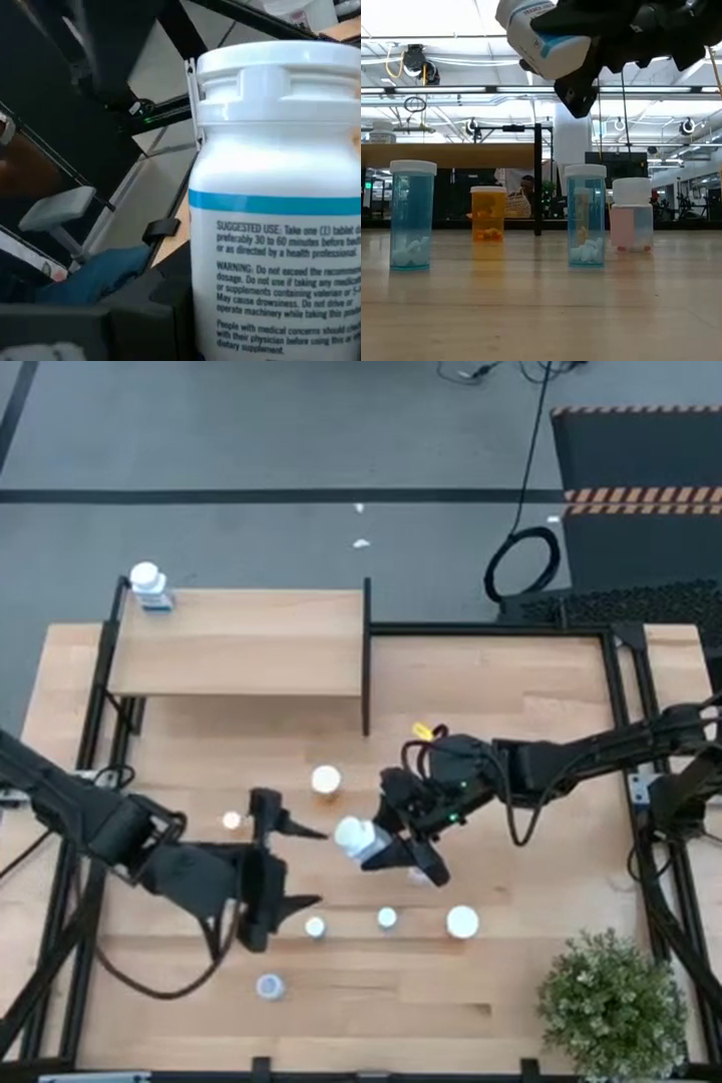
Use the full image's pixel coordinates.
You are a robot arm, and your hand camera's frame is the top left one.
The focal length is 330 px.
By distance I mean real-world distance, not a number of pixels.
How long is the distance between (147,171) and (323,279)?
254.5cm

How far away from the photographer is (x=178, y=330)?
62 millimetres

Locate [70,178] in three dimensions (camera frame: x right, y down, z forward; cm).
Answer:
(-69.7, -0.9, 225.7)

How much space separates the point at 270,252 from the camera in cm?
5.8

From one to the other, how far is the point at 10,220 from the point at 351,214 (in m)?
2.014

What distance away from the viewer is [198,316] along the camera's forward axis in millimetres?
68

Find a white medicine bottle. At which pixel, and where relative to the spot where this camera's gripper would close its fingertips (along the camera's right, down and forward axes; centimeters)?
(281, 201), offset (-1.2, -1.5, -4.9)

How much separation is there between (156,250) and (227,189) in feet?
1.242

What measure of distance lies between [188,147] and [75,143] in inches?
30.11

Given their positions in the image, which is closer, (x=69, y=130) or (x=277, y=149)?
(x=277, y=149)

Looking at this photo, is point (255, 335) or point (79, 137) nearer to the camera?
point (255, 335)

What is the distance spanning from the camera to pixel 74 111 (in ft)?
7.686

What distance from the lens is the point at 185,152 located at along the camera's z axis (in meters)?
2.442

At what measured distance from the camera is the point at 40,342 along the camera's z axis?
0.038m

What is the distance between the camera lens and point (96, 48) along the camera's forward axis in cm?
14.8

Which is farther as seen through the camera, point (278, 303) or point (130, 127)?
point (130, 127)

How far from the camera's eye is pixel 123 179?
257.3cm

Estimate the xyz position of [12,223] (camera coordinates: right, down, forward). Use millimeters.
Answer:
(-857, 223, 1850)
